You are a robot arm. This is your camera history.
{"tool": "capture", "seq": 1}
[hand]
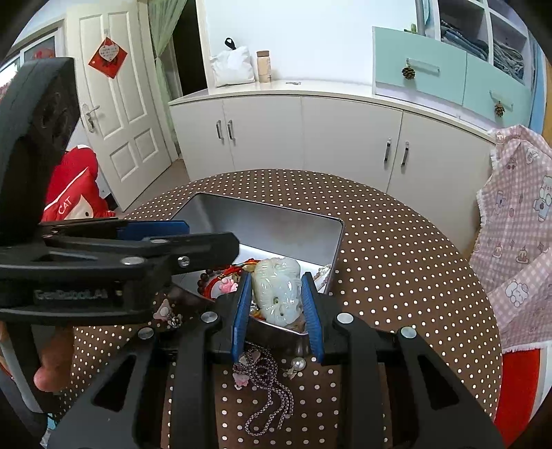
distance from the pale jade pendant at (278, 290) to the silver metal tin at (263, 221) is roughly 0.088 m
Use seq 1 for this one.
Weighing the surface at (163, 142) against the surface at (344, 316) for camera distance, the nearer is the surface at (344, 316).
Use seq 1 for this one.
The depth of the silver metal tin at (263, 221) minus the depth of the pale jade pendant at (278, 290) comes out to 0.077 m.
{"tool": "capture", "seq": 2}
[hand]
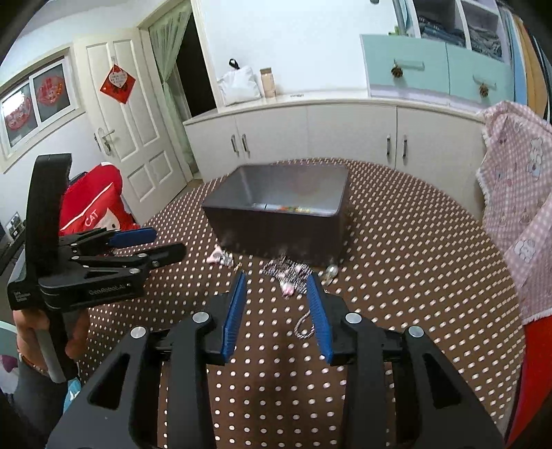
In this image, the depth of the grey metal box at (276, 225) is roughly 0.190 m.
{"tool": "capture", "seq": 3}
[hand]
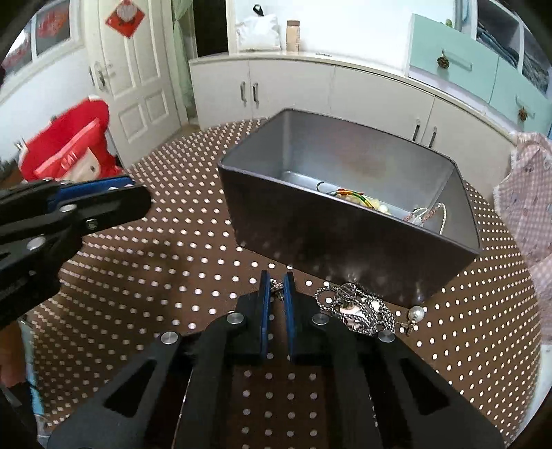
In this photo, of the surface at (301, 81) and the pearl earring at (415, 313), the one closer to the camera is the pearl earring at (415, 313).
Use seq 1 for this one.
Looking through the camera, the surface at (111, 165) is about 1.328 m away.
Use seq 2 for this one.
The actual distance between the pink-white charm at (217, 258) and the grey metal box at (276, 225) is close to 0.090 m.
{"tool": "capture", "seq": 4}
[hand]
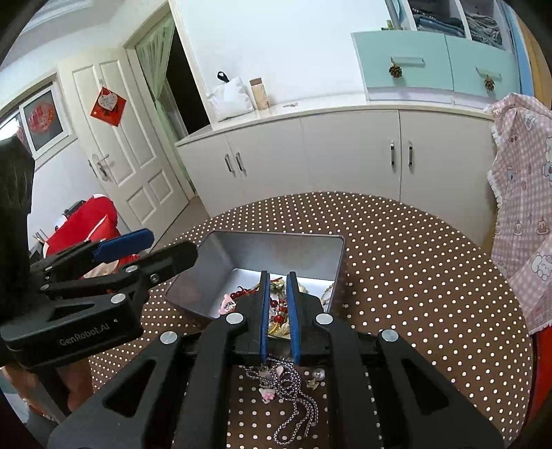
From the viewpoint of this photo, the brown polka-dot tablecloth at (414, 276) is 0.182 m away.
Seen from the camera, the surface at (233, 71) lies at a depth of 1.098 m.
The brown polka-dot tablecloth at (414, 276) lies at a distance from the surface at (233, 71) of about 1.447 m.
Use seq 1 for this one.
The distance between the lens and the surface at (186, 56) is 1.467 m.
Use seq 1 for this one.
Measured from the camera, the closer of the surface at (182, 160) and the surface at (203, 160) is the surface at (203, 160).
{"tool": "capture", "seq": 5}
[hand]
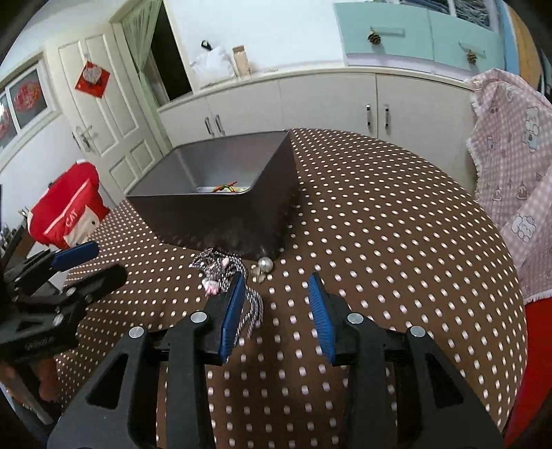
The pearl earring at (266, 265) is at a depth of 0.154 m.
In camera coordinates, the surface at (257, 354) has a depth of 0.116 m.
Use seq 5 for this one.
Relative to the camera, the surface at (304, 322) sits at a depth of 0.126 m.
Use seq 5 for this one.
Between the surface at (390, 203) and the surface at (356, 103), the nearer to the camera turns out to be the surface at (390, 203).
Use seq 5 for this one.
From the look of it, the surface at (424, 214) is 0.159 m from the camera.
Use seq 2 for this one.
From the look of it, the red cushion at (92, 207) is 0.697 m from the camera.
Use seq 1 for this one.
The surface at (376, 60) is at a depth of 0.532 m.
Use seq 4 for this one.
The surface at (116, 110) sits 1.273 m from the camera.
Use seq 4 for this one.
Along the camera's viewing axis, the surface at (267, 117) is 0.795 m out.
